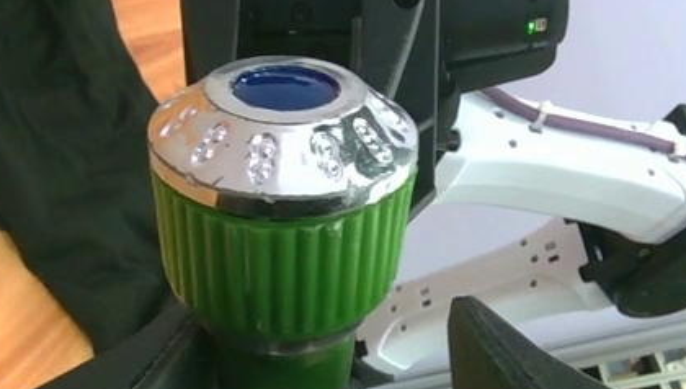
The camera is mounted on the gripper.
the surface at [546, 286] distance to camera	0.50 m
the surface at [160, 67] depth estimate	0.69 m
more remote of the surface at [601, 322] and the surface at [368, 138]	the surface at [601, 322]
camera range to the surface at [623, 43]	0.79 m
